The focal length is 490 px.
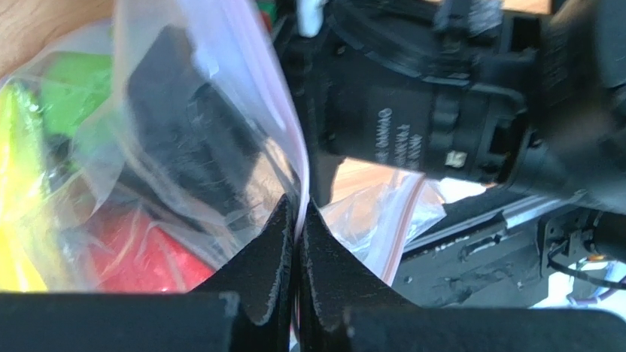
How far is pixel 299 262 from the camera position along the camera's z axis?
0.324ft

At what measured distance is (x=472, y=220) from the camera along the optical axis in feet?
1.498

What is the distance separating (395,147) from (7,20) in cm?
20.2

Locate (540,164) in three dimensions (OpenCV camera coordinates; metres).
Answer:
(0.064, -0.003, 0.140)

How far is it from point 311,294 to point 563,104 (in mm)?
78

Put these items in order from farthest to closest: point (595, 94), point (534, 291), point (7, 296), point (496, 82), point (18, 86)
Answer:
point (534, 291)
point (18, 86)
point (496, 82)
point (595, 94)
point (7, 296)

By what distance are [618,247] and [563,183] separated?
444 mm

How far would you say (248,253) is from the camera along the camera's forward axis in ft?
0.330

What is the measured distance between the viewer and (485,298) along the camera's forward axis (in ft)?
1.605

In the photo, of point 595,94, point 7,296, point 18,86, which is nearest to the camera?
point 7,296

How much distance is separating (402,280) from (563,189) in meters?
0.296

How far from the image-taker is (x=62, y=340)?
3.2 centimetres

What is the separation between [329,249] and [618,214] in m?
0.512

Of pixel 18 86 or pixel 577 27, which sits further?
pixel 18 86

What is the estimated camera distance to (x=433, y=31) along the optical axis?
0.453 ft

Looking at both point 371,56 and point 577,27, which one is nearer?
point 577,27

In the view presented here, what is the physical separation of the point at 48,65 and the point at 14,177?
57 millimetres

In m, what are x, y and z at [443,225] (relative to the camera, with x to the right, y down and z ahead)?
(0.116, 0.043, 0.441)

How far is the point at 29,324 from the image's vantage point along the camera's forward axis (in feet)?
0.106

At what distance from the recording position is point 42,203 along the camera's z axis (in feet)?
0.702

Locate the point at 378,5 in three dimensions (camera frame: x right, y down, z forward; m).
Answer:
(0.019, -0.050, 0.140)

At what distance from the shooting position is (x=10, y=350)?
31mm

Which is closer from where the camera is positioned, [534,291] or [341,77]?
[341,77]
